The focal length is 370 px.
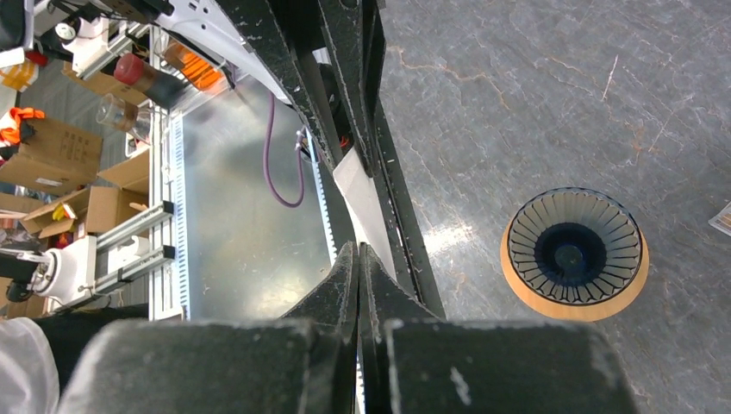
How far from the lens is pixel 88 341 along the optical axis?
2.795 feet

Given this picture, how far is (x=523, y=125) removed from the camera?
53.1 cm

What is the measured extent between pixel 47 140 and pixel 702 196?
321.5 cm

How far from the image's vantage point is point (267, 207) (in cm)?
71.3

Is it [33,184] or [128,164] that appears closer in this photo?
[128,164]

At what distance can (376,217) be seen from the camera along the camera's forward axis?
0.168 metres

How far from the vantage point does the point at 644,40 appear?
0.486 m

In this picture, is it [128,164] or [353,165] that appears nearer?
[353,165]

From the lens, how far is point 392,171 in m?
0.617

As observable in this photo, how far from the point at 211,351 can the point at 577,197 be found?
0.344 metres

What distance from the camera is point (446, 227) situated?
54.6 cm

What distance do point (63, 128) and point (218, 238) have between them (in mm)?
2578

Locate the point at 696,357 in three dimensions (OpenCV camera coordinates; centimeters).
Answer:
(34.8, 15.7, 38.6)

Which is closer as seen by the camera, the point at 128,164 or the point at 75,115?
the point at 128,164

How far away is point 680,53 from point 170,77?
101.8 centimetres

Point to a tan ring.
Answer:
(517, 285)

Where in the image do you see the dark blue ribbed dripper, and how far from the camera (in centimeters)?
(573, 252), 35.4 centimeters

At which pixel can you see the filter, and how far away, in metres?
(365, 193), 0.171 metres

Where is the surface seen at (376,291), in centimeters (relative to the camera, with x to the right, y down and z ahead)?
(0.3, 2.1, 9.5)

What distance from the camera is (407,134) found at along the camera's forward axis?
61.7 cm
